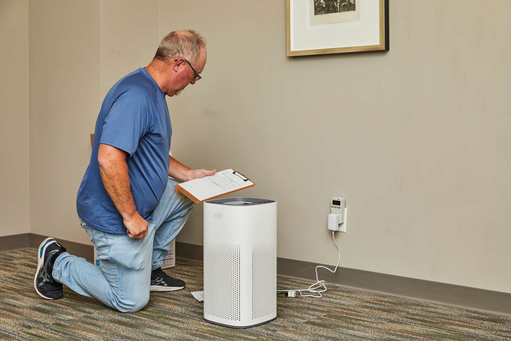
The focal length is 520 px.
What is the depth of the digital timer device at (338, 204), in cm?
254.3
